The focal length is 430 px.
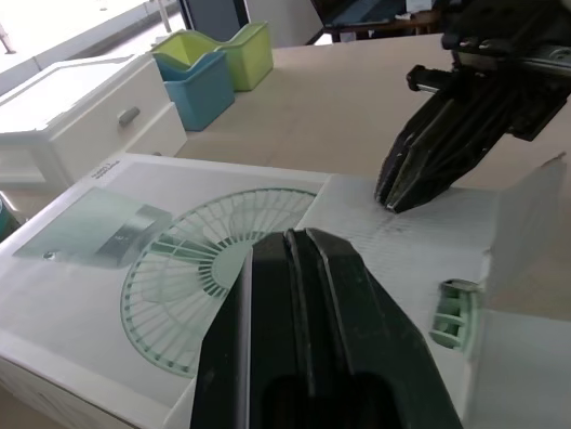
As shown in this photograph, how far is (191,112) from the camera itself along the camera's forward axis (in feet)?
1.501

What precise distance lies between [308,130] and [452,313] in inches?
12.33

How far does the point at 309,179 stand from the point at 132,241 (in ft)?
0.306

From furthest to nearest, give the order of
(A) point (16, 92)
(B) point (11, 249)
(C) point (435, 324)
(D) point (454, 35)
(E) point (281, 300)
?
(A) point (16, 92) → (B) point (11, 249) → (D) point (454, 35) → (C) point (435, 324) → (E) point (281, 300)

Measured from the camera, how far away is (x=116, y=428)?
0.152 metres

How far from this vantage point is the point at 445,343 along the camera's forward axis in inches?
5.39

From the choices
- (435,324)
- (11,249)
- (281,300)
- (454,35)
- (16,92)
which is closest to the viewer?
(281,300)

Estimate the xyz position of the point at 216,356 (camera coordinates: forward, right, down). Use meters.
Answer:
(0.060, -0.010, 0.020)

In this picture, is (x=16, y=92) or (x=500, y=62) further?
(x=16, y=92)

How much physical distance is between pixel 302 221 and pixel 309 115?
286 mm

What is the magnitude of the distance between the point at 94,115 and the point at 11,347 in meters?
0.221

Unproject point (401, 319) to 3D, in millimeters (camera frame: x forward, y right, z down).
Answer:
(66, 18, 16)

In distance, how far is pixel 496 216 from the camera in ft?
0.578

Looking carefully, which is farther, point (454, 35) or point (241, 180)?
point (241, 180)

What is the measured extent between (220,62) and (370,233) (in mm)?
367

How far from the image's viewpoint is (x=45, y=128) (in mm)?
300

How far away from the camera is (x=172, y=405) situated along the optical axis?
136 millimetres

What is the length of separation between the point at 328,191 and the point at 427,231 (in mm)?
53

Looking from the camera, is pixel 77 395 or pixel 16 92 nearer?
pixel 77 395

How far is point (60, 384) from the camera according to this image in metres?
0.150

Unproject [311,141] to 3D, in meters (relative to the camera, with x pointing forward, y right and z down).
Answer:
(0.413, 0.025, -0.070)

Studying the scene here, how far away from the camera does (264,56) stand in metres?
0.558

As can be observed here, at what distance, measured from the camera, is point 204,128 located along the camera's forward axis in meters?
0.477
